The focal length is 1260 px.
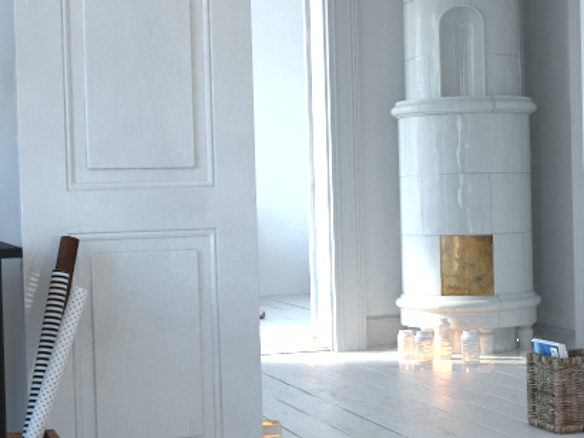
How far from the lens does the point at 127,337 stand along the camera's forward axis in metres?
3.38

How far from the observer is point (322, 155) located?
22.8ft

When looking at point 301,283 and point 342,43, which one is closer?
point 342,43

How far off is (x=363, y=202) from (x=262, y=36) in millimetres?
4270

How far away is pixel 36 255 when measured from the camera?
327 cm

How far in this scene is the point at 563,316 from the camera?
691 cm

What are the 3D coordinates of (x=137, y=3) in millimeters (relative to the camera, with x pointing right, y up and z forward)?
(-413, 577, 3394)

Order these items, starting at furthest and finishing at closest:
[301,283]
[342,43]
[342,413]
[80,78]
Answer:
1. [301,283]
2. [342,43]
3. [342,413]
4. [80,78]

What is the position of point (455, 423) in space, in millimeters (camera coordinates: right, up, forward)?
(601, -753, 4635)

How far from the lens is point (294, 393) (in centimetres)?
547

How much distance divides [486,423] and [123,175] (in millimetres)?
1903

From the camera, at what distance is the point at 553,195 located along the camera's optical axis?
275 inches

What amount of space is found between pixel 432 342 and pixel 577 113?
4.77 ft

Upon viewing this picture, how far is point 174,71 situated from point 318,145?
360 cm

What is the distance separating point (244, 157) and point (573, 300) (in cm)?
372

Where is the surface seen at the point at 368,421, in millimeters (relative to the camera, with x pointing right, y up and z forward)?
(286, -762, 4727)

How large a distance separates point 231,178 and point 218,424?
685 mm

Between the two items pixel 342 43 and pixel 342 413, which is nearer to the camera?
pixel 342 413

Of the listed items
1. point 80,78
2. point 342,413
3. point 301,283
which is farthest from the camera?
point 301,283

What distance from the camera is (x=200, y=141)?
3.48 metres

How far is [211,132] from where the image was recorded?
137 inches

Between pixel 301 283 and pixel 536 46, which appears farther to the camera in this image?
pixel 301 283

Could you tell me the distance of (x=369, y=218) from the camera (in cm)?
697
